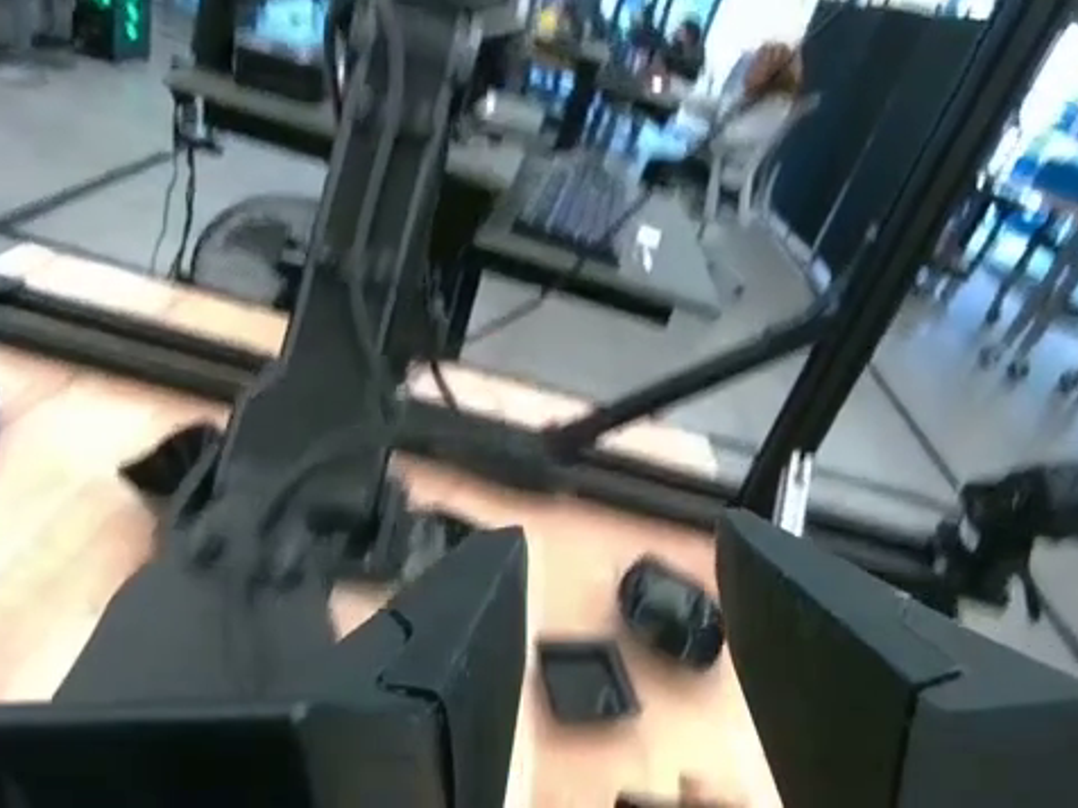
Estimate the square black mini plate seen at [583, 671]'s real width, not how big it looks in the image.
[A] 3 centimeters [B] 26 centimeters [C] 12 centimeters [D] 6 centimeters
D
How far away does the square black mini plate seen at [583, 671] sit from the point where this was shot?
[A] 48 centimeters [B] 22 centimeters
A
